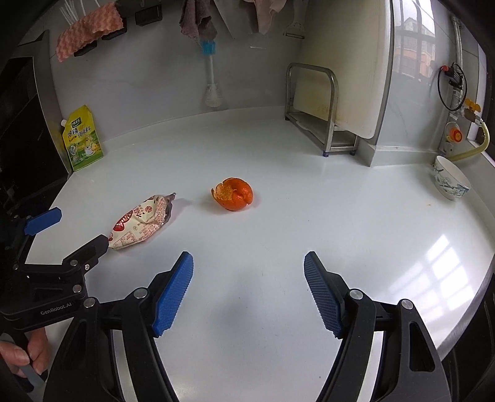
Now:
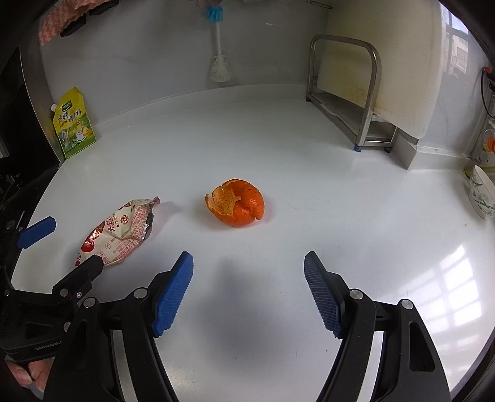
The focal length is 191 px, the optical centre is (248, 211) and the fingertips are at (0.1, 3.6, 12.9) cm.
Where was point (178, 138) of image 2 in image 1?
[182, 153]
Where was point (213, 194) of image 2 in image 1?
[216, 188]
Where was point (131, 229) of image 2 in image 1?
[154, 215]
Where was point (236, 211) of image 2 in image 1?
[234, 196]
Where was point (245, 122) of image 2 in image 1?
[235, 140]
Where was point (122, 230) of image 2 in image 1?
[147, 216]
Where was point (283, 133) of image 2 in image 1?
[265, 147]
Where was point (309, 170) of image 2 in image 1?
[286, 172]
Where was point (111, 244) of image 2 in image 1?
[137, 227]
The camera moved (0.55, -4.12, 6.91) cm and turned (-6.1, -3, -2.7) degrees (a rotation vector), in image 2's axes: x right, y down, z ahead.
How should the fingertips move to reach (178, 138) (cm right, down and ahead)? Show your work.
Same point in image 1: (182, 153)
Lens distortion: noticeable, but triangulation still works here
Corrected for the turn = (182, 153) rotated by (6.1, 3, 2.7) degrees = (194, 128)
Parallax in x = 194 − 178 = 16 px
Pixels from centre = 194 − 248 = -54 px
Depth = (focal length × move right − pixels from centre × move ahead) ÷ parallax = (191 × 0.55 − (-54) × 6.91) ÷ 16 = (105.05 − (-373.14)) ÷ 16 = 478.19 ÷ 16 = 29.9 cm
Right of the camera ≈ -12.2 cm
Down from the camera ≈ -12.7 cm
From the fingertips = (right, down, depth) − fingertips = (-12.2, -12.7, 29.9) − (0.1, 3.6, 12.9) = (-12.3, -16.3, 17.0) cm
Is that point where the fingertips would close? no
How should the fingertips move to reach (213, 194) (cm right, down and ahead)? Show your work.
Same point in image 1: (216, 188)
Lens distortion: small
Corrected for the turn = (216, 188) rotated by (6.1, 3, 2.7) degrees = (227, 166)
Parallax in y = 166 − 194 = -28 px
Pixels from centre = 166 − 211 = -45 px
Depth = (focal length × move down − pixels from centre × move ahead) ÷ parallax = (191 × (-4.12) − (-45) × 6.91) ÷ (-28) = (-786.92 − (-310.95)) ÷ (-28) = -475.97 ÷ (-28) = 17.0 cm
Right of the camera = (x − centre x) × depth ÷ focal length = (213 − 248) × 17.0 ÷ 191 = -3.1 cm
Down from the camera = (y − centre y) × depth ÷ focal length = (194 − 211) × 17.0 ÷ 191 = -1.5 cm
From the fingertips = (right, down, depth) − fingertips = (-3.1, -1.5, 17.0) − (0.1, 3.6, 12.9) = (-3.2, -5.1, 4.1) cm
Is that point where the fingertips would close? no
